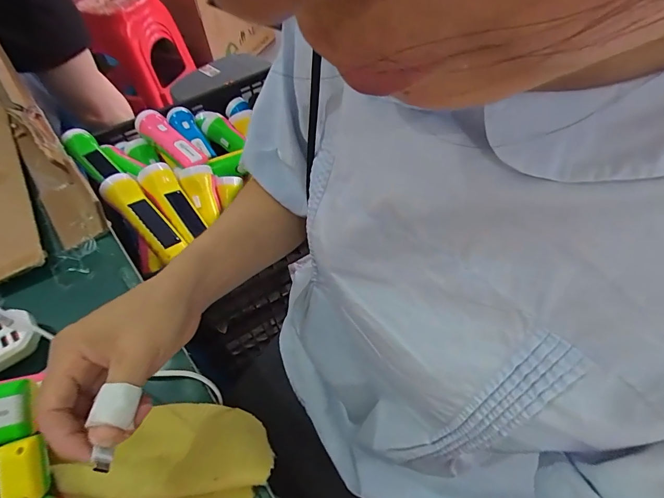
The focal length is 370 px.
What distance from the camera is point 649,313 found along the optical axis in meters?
0.137

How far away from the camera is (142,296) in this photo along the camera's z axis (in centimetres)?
25.3

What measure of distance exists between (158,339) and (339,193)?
14.7cm

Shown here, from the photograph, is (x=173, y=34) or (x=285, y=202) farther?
(x=173, y=34)

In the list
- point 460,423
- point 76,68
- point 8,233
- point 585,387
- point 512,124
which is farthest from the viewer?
point 76,68

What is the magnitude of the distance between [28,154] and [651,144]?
0.681 meters

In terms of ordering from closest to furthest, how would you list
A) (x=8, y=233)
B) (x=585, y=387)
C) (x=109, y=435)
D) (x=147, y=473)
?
(x=585, y=387) → (x=109, y=435) → (x=147, y=473) → (x=8, y=233)

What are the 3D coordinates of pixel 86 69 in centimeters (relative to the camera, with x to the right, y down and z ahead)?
(-66.7, -49.0, 101.5)

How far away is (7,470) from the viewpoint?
244 mm

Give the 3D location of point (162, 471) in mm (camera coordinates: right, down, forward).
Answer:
(-124, 163, 273)

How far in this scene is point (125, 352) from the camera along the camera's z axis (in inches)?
8.96

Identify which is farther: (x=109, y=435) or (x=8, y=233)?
(x=8, y=233)

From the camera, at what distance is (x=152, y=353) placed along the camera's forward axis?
233 millimetres

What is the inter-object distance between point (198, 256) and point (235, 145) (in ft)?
1.581

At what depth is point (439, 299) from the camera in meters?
0.212

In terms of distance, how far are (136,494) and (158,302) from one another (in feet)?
0.443

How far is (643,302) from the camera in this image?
13.8 cm

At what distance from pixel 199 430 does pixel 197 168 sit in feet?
1.356

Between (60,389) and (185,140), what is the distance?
51.7 centimetres

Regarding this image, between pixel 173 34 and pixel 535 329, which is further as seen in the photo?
pixel 173 34

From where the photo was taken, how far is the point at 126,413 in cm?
21.4

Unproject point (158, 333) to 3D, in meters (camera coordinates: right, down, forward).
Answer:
(-0.111, 0.054, 0.239)

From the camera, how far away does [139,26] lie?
4.958 ft
